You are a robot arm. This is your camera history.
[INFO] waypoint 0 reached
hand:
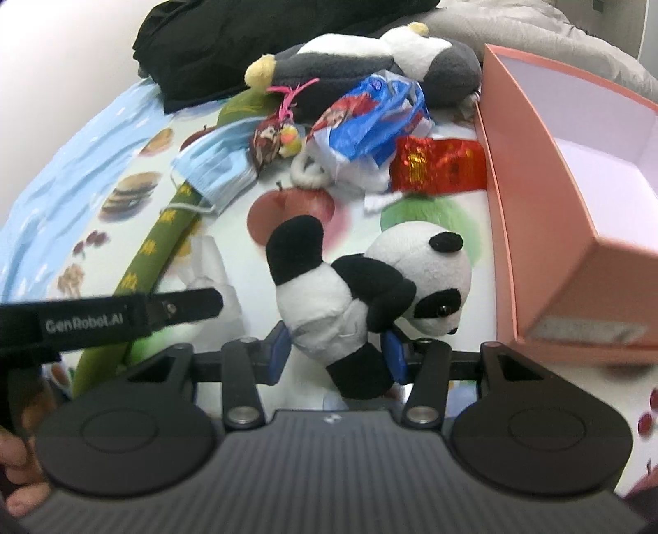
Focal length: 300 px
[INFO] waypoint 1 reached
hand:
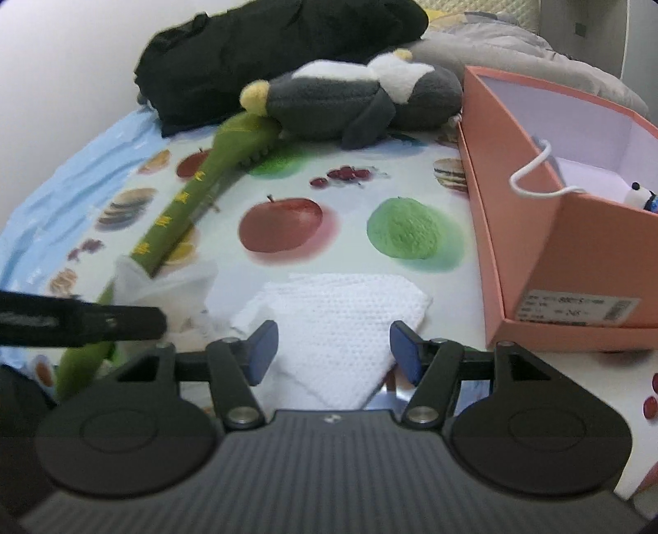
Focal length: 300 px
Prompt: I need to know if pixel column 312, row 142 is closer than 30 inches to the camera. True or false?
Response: true

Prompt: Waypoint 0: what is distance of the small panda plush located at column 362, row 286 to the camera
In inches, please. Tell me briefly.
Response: Depth: 5.0 inches.

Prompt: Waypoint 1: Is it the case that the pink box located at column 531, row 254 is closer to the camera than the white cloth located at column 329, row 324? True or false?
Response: true

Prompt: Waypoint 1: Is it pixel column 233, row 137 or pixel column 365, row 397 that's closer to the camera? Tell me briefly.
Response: It's pixel column 365, row 397.

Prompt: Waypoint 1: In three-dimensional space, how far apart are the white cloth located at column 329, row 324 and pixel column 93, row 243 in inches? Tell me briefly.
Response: Best guess: 13.2 inches.

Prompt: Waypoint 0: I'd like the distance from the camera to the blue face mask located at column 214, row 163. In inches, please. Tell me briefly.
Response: 11.3 inches, roughly.

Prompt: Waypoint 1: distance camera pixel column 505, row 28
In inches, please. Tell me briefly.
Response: Roughly 35.4 inches from the viewpoint.

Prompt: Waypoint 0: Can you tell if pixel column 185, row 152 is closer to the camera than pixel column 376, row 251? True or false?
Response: false

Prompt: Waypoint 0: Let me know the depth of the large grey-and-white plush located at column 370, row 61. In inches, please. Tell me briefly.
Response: About 12.6 inches.

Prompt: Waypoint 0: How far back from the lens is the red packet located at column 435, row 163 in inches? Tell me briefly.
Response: That's 10.5 inches.

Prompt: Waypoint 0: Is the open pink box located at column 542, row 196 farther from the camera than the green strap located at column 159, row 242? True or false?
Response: false

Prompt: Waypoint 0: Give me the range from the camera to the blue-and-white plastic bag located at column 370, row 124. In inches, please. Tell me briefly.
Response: 10.1 inches from the camera.

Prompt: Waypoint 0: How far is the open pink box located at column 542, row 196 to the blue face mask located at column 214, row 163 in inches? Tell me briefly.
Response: Best guess: 11.3 inches.

